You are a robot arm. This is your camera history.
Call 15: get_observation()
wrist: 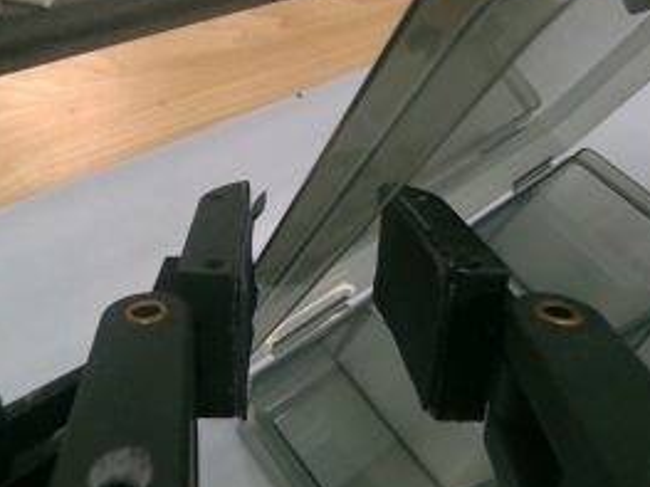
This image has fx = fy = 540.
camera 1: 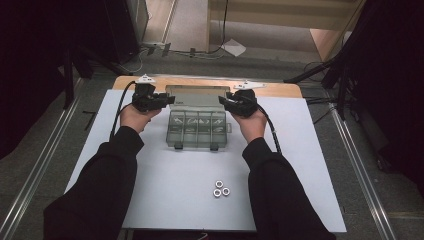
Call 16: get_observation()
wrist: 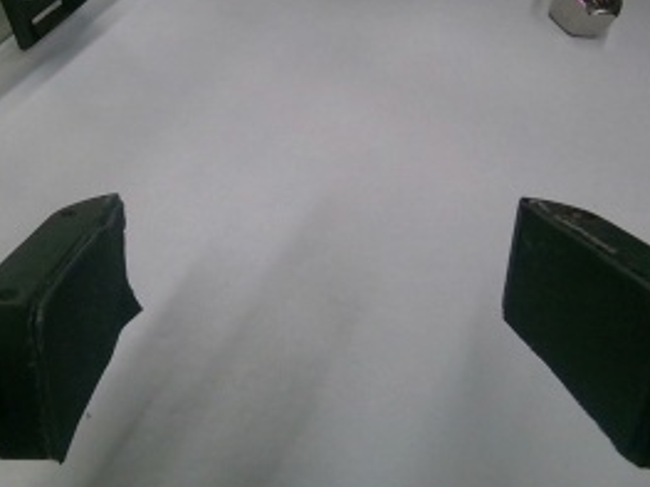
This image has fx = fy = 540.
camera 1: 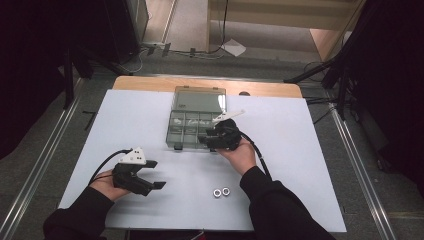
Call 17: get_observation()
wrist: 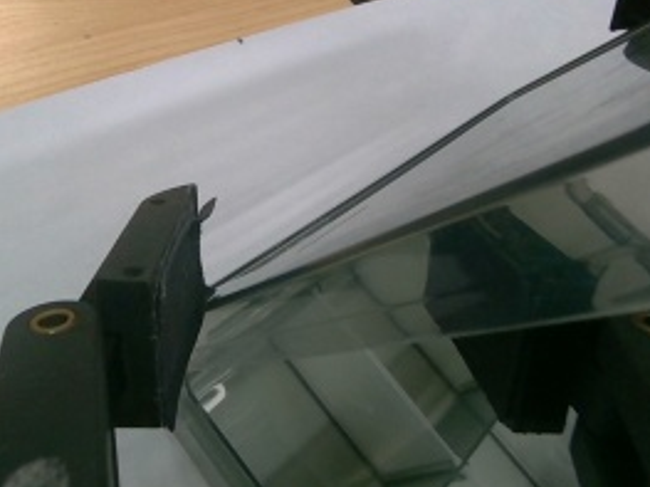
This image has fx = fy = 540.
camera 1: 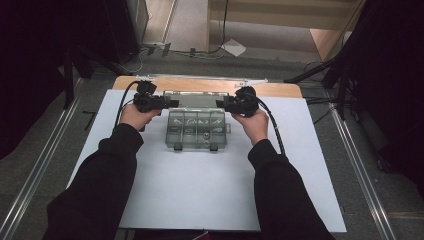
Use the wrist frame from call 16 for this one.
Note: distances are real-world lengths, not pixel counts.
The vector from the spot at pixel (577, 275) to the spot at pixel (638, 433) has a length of 2 cm.
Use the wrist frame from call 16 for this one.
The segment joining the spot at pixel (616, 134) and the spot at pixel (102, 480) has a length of 19 cm.
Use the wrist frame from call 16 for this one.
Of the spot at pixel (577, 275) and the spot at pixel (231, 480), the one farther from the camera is the spot at pixel (231, 480).
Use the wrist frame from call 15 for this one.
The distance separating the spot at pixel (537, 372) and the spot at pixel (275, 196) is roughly 19 cm.
